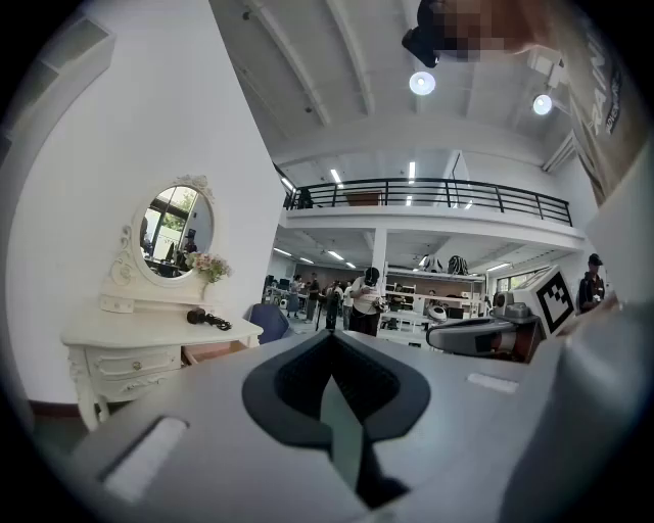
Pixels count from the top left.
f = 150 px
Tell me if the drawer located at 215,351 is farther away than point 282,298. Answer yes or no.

no

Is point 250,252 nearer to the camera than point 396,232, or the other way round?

point 250,252

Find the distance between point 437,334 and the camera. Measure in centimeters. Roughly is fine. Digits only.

15

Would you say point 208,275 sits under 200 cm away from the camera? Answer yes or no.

yes

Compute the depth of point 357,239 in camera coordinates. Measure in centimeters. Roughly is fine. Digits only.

418

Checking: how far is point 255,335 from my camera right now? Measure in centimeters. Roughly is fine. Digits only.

82

